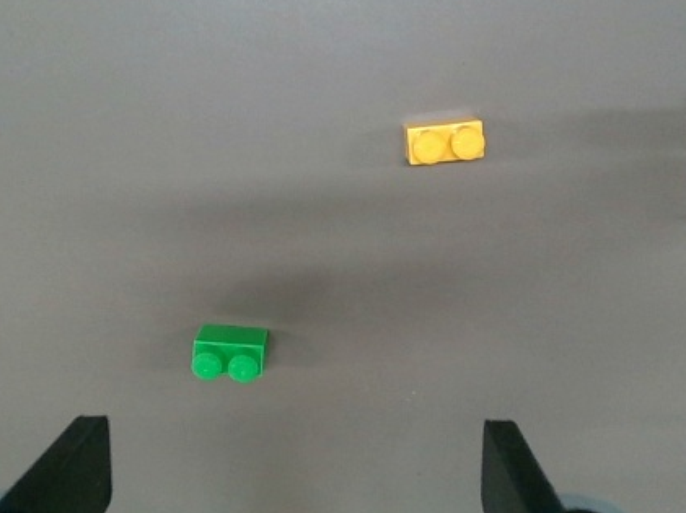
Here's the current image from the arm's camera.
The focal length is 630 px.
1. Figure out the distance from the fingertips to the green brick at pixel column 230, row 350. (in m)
Estimated at 0.421 metres.
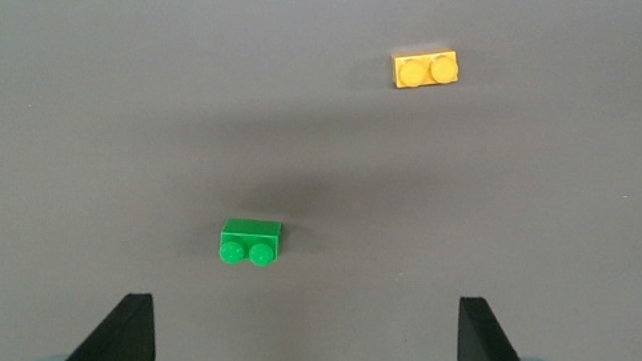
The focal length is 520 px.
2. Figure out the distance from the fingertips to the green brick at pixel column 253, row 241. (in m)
Estimated at 0.420 metres.
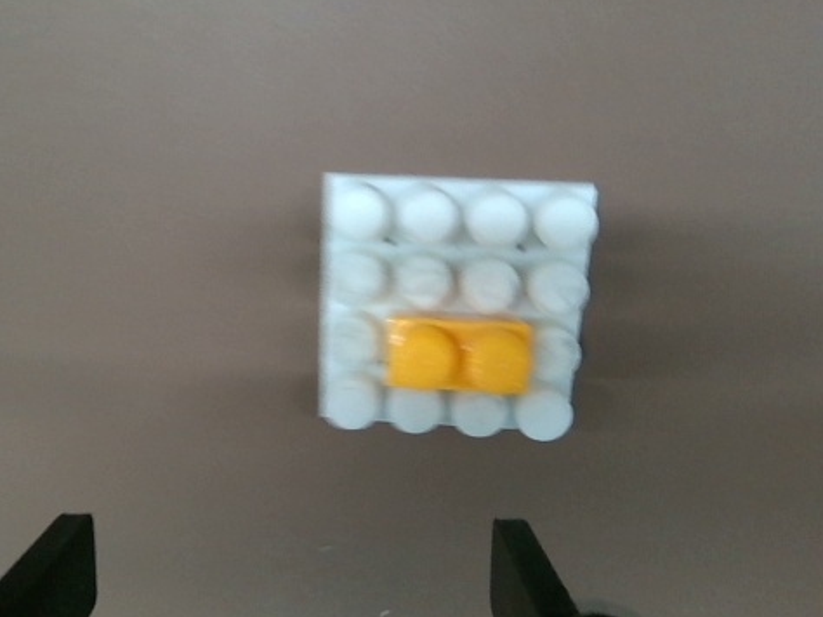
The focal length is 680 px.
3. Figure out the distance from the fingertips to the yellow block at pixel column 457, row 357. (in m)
Estimated at 0.151 metres.
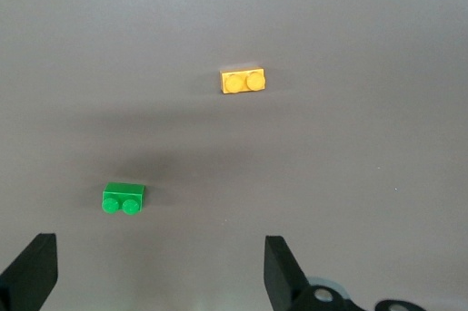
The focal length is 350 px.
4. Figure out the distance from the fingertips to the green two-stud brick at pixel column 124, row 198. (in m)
Estimated at 0.420 metres.
